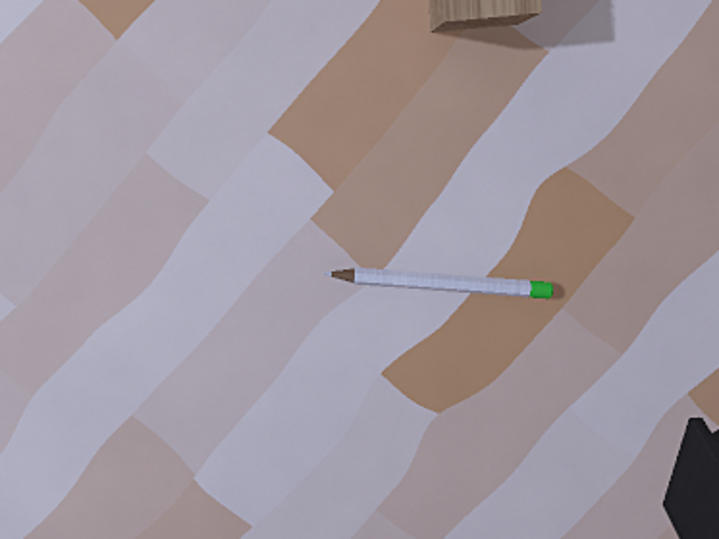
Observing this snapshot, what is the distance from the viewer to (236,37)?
1.024ft

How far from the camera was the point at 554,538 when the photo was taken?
361 mm

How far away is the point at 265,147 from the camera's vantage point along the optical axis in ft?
1.054

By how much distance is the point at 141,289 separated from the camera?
0.330 metres

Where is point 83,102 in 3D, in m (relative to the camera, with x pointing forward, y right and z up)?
(0.314, -0.115, 0.070)

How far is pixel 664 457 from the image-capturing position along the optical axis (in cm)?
35.6

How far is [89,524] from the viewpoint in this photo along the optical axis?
350 mm

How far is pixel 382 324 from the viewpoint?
338 millimetres

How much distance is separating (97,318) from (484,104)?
18.9cm

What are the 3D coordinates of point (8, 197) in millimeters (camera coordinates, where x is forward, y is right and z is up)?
(320, -150, 31)

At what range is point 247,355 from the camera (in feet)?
1.110
